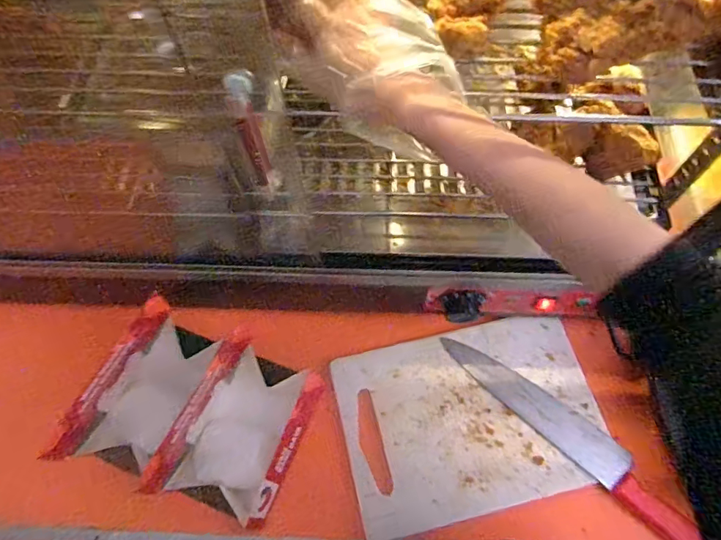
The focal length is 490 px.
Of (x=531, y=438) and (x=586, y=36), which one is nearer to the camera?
(x=586, y=36)

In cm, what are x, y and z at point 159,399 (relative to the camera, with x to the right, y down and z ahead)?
(-23.0, 14.9, 55.9)

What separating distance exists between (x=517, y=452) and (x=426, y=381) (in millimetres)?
130

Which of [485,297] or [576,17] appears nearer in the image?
[576,17]

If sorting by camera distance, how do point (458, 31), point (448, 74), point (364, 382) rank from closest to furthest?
point (448, 74) → point (458, 31) → point (364, 382)

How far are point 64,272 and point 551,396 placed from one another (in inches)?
22.69

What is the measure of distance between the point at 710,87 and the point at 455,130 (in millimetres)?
243

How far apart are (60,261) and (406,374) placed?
1.364 ft

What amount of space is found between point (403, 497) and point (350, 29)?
46.1 cm

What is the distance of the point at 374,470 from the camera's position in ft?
1.773

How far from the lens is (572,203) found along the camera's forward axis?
11.95 inches

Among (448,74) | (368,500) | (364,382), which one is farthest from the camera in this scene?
(364,382)

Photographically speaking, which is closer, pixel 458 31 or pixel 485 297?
pixel 458 31

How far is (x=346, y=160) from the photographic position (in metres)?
0.560

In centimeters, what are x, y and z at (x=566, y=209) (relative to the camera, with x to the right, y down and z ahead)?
(13.2, -3.8, 30.8)

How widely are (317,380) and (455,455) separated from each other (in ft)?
0.607

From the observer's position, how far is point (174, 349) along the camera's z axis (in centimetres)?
57.9

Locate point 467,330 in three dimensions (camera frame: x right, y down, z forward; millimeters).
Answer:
(137, 78, 614)

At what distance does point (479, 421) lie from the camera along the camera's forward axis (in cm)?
56.1

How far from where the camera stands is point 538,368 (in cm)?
58.9

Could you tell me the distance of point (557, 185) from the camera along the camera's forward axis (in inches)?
11.97

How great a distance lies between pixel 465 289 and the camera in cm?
54.9

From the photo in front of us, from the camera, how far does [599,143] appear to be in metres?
0.491
